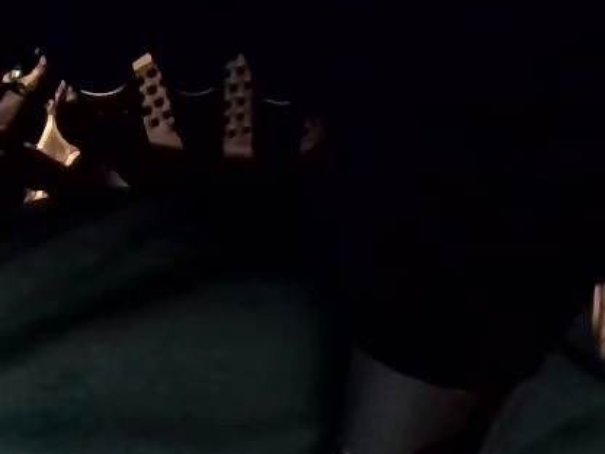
Between the surface at (236, 450) and the surface at (460, 422), what's the distance? Measure in cm.

4.4 centimetres.

How far is the surface at (151, 392) to the surface at (89, 380)? Measure in cm.

1.2 centimetres.

Is it the surface at (236, 450) or the surface at (598, 412) that's farther from the camera?

The surface at (598, 412).

Next, the distance between the surface at (272, 441) and the surface at (556, 405). Measure in cm.

6.7 centimetres.

Report the depth value at the surface at (460, 422). Measure in cm.

8.6 centimetres.

How do the surface at (151, 392) and the surface at (556, 405) compare, which is closer to the camera?

The surface at (151, 392).

Give me the range from the camera to the surface at (89, 380). Measure in cm.

8.0 centimetres.

Give me the range from the camera to the surface at (272, 441). Measure in cm.

8.5 centimetres.

